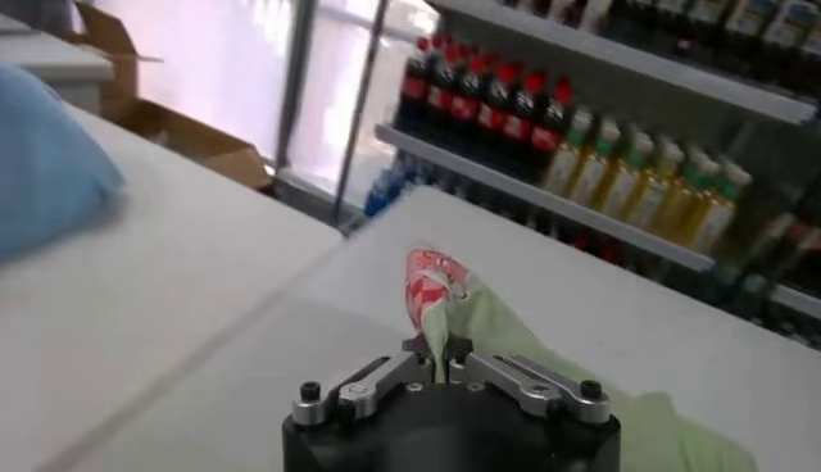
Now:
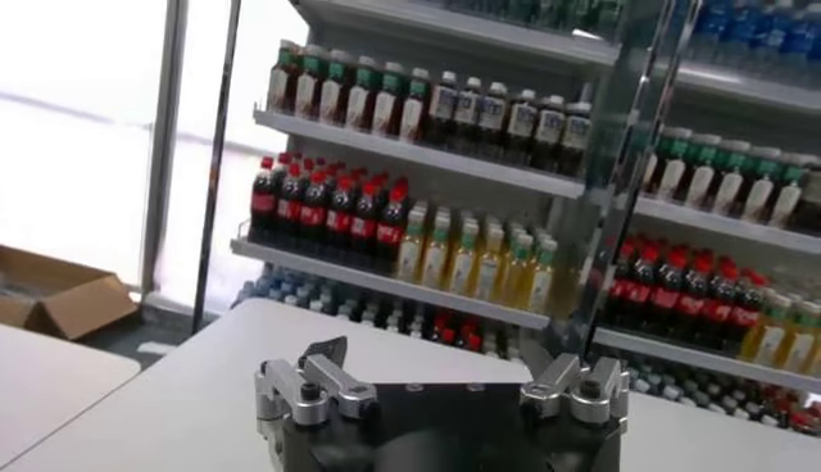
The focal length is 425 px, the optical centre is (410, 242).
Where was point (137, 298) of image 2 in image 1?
[271, 172]
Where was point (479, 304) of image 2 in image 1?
[630, 230]
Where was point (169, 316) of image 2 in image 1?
[298, 194]
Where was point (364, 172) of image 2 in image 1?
[522, 65]
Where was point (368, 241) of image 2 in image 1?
[521, 144]
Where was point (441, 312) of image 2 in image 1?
[584, 231]
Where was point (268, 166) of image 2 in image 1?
[423, 47]
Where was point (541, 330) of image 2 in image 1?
[700, 272]
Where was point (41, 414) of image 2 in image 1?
[266, 268]
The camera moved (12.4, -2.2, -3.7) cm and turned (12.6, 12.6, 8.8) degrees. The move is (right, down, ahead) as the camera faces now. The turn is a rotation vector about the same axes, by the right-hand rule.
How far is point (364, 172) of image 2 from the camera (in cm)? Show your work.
In image 1: (522, 65)
Lens distortion: small
With the camera's turn undone = (522, 65) rotated by (-12.6, -12.6, -8.8) degrees = (403, 163)
Parallax in x = 403 - 364 = 39 px
Pixels from centre = 403 - 410 = -7 px
Depth = (focal length * move right - pixels from centre * move ahead) / parallax = (425 * 12.4 - (-7) * (-3.7)) / 39 = (5270 - 25.9) / 39 = 5244.1 / 39 = 134.5 cm
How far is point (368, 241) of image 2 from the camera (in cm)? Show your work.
In image 1: (521, 144)
Lens distortion: small
With the camera's turn undone = (521, 144) rotated by (-12.6, -12.6, -8.8) degrees = (415, 233)
Parallax in x = 415 - 368 = 47 px
Pixels from centre = 415 - 410 = 5 px
Depth = (focal length * move right - pixels from centre * move ahead) / parallax = (425 * 12.4 - 5 * (-3.7)) / 47 = (5270 - (-18.5)) / 47 = 5288.5 / 47 = 112.5 cm
